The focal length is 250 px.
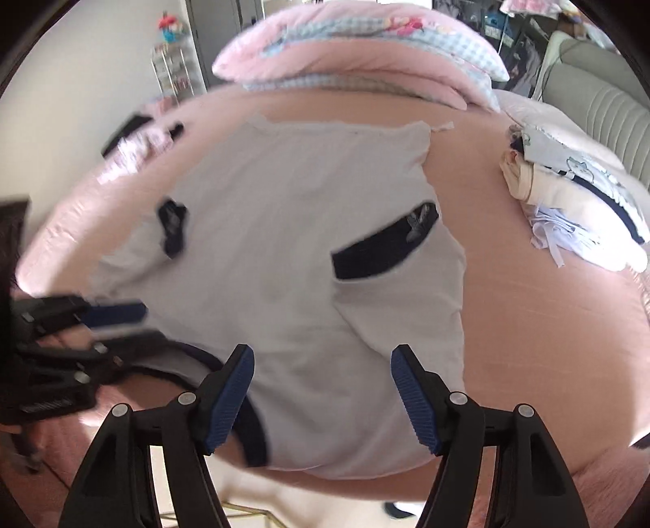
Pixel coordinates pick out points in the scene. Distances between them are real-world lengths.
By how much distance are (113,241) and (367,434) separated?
0.324m

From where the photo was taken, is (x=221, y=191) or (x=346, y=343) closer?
(x=346, y=343)

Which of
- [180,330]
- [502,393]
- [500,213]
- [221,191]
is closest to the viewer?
[502,393]

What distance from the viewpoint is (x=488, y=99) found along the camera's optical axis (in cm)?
45.2

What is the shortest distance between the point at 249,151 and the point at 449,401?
34.2 centimetres

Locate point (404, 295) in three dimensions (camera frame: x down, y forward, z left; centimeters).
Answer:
(0.9, 15.1, -5.0)

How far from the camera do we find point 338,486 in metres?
0.094

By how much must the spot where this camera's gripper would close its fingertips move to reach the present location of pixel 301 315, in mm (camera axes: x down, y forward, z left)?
(-15, 23, 15)

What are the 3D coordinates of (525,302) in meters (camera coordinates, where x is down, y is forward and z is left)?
(0.016, 0.142, -0.149)

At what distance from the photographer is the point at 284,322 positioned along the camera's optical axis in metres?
0.151

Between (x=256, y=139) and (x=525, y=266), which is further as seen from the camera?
(x=256, y=139)

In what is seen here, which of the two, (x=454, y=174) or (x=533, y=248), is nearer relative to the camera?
(x=533, y=248)

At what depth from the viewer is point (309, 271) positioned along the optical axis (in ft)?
0.558

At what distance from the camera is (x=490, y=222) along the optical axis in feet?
0.620

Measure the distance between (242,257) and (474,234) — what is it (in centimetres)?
19.0

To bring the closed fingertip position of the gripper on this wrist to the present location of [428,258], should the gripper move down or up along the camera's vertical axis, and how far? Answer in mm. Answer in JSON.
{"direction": "up", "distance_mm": 52}

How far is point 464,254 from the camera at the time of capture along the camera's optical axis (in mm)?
167

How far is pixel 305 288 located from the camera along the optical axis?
0.537 ft

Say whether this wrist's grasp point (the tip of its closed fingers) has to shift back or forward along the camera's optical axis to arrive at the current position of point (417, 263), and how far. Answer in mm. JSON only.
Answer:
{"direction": "forward", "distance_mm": 30}

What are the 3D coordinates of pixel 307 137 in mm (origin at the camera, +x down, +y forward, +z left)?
(-195, 301, 22)

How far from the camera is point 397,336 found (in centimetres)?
13.7

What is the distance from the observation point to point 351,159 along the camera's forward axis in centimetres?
25.4

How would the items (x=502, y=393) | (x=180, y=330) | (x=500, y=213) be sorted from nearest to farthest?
(x=502, y=393) < (x=180, y=330) < (x=500, y=213)

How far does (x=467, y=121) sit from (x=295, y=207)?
416 millimetres

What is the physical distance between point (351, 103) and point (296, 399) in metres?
0.498

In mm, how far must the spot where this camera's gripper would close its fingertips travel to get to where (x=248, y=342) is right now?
49

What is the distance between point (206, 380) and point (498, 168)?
1.210 ft
